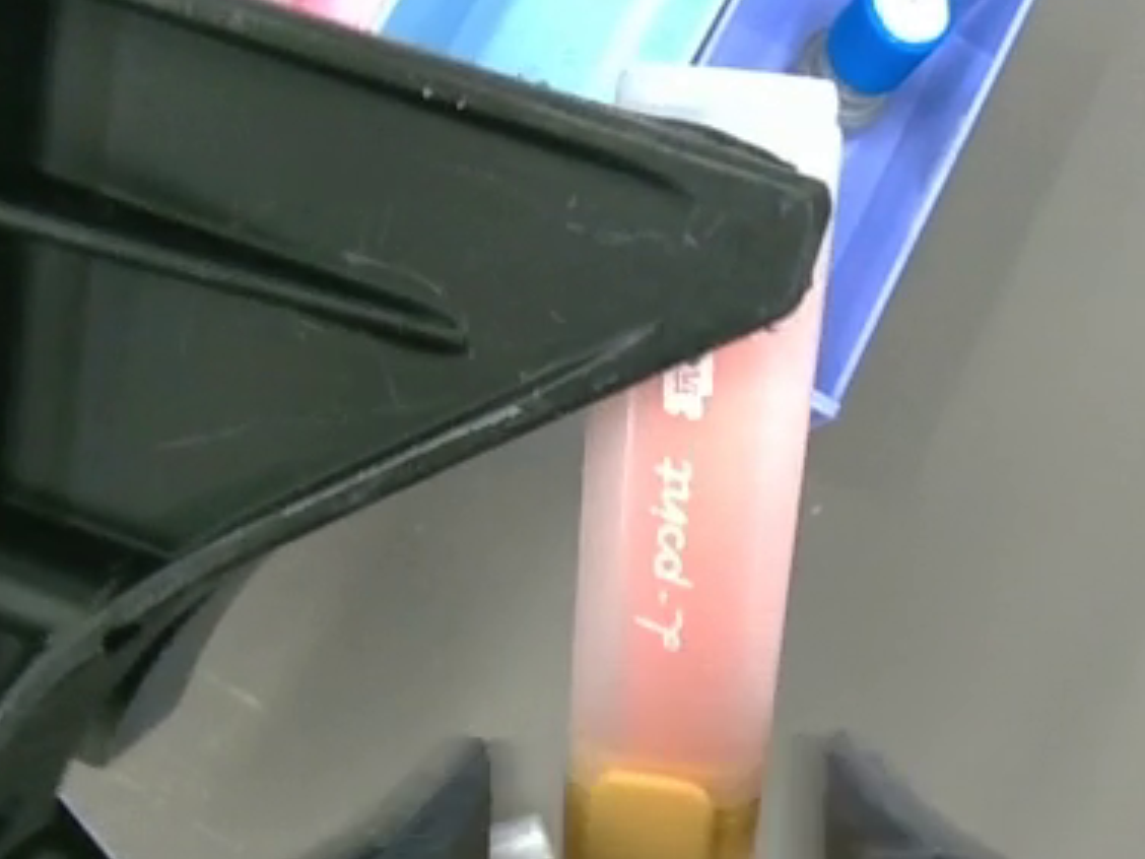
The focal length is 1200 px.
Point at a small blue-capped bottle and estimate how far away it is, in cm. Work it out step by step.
Pixel: (893, 25)
Opposite edges: (844, 6), (914, 69)
Size in pixels = √((914 - 844)² + (69 - 6)²) = 94 px
Real size ≈ 2.7 cm
Depth = focal length · real size / size in pixels = 1200 · 2.7 / 94 = 34.5 cm
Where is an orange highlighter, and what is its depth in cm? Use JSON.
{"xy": [692, 498], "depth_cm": 12.4}
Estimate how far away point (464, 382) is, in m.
0.12
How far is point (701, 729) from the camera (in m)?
0.13
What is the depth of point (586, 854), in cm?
14.0
